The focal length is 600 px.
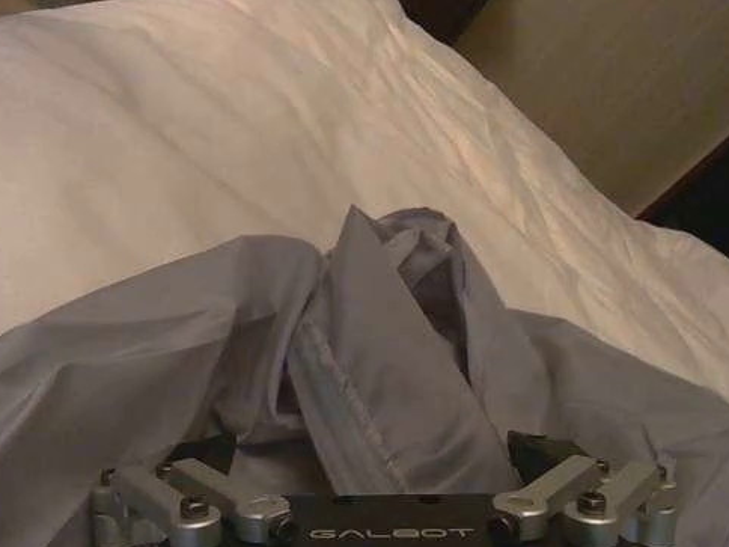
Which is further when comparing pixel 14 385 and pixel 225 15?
pixel 225 15

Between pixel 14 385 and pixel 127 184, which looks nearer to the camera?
pixel 14 385

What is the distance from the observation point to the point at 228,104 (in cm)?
40.2

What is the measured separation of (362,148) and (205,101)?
0.153m

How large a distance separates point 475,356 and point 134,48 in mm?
289

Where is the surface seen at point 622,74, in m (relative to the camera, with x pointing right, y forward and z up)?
(1.404, 3.334, 1.080)

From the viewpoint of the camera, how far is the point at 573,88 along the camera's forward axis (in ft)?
11.110

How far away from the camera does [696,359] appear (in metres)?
0.832

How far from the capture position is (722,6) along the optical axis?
10.324ft

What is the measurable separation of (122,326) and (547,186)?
3.051ft

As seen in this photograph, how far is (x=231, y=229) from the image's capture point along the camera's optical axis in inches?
11.62

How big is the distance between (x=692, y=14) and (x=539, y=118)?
2.853 ft

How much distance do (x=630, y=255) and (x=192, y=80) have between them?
3.054ft

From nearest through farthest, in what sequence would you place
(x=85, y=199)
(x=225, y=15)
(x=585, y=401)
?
(x=85, y=199) < (x=585, y=401) < (x=225, y=15)

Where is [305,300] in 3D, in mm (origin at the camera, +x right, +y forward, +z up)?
(-22, 220, -10)

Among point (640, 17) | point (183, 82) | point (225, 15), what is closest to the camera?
point (183, 82)

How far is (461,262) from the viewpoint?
1.050 feet

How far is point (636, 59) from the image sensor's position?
10.814 ft

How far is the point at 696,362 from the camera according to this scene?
2.654 feet

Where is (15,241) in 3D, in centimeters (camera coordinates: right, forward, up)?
(-12.1, 20.0, 1.1)

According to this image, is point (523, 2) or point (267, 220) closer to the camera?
point (267, 220)

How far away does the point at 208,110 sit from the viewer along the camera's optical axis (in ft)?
1.238

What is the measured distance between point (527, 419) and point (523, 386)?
1.8cm
